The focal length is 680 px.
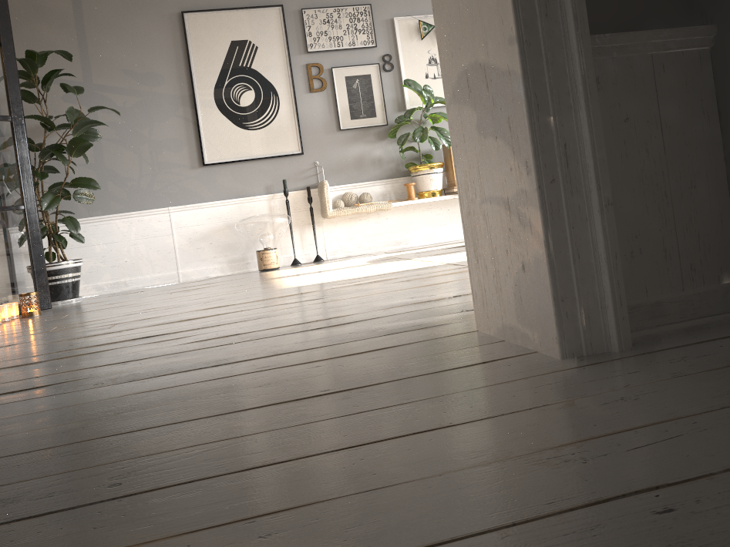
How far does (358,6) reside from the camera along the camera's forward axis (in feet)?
18.3

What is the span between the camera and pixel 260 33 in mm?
5411

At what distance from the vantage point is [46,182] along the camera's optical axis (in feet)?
17.0

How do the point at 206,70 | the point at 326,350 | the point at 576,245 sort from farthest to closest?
the point at 206,70
the point at 326,350
the point at 576,245

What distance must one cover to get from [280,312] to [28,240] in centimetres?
244

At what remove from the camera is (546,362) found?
1.26 m

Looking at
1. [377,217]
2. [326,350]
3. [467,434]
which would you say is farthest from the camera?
[377,217]

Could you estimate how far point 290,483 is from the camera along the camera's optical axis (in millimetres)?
862

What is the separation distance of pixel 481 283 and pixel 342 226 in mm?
4114

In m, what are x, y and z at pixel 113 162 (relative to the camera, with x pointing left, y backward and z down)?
(1.95, -5.26, -0.86)

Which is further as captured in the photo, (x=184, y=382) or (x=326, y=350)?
(x=326, y=350)

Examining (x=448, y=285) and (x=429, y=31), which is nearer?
(x=448, y=285)

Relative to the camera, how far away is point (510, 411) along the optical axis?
102cm

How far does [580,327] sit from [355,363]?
0.49 meters

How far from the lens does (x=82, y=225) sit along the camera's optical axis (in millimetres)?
5239

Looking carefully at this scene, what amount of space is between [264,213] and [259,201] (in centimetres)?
11

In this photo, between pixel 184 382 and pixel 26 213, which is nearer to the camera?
pixel 184 382

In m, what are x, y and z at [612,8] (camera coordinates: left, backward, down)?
(-0.49, -1.30, -0.52)

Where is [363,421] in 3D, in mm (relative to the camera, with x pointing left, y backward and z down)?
(2, -1072, 228)

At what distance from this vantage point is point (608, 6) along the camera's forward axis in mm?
1299

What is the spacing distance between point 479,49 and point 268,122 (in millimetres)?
4276

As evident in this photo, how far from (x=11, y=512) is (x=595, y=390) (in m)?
0.83

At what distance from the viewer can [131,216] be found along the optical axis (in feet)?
17.4
